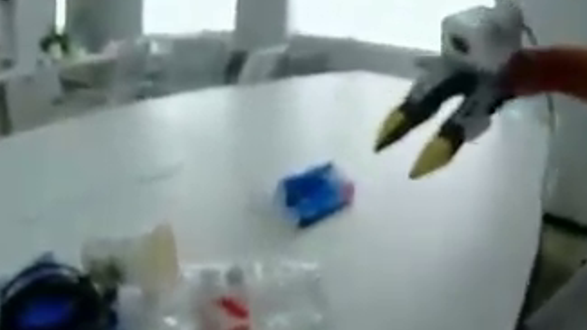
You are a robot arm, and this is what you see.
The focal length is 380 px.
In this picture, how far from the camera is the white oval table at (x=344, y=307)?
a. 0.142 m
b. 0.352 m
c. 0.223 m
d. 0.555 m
b
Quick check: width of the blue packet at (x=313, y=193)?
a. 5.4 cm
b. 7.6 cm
b
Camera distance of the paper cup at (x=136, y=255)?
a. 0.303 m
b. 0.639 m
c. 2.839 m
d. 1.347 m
a
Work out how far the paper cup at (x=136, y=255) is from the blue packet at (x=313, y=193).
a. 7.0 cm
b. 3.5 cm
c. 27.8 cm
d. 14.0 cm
c
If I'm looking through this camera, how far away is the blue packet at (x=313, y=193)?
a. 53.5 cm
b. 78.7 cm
a
